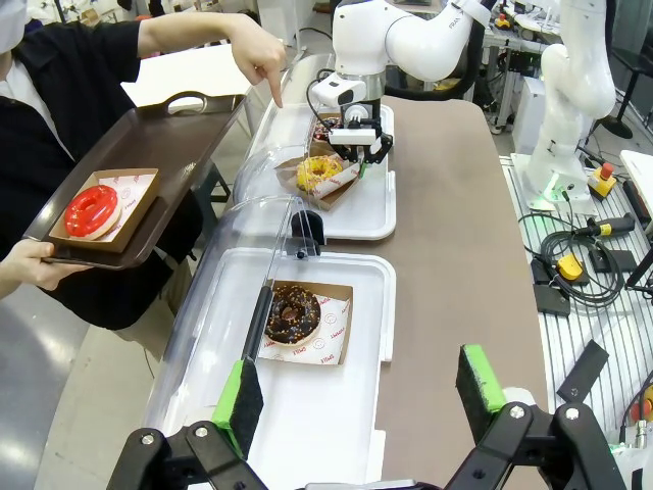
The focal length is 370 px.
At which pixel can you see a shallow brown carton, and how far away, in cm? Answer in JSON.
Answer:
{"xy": [333, 333], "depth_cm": 53.2}

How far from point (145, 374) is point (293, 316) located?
1252 mm

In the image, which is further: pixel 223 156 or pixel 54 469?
pixel 223 156

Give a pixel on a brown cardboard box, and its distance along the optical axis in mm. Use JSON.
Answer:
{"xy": [337, 187], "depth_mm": 698}

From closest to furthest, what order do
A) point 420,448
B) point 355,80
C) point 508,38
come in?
point 420,448 → point 355,80 → point 508,38

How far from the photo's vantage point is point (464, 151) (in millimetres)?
800

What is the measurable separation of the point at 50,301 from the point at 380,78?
2.113 m

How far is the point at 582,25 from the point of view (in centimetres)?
50.9

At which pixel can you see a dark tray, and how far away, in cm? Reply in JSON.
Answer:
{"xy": [183, 142], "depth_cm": 51.0}

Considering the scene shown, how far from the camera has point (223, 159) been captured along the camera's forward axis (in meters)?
2.263

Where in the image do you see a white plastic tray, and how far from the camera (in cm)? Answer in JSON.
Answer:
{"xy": [315, 408], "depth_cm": 46.7}

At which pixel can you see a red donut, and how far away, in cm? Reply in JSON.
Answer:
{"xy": [93, 209], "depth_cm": 38.4}

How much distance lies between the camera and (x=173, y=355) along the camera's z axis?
50.1 centimetres

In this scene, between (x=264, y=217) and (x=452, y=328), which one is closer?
(x=452, y=328)

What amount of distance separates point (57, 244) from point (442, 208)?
0.644m

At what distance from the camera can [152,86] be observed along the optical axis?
3.979 feet

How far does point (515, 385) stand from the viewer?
1.524 feet

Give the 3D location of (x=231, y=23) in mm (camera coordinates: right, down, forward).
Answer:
(-150, -360, 501)

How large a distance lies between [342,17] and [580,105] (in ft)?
1.848

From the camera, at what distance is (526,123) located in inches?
77.63

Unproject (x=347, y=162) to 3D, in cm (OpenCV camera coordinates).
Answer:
(4.2, -16.9, 70.5)

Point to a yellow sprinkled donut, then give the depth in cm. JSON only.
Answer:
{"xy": [315, 170], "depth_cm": 72.8}

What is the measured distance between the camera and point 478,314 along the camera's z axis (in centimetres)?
54.3
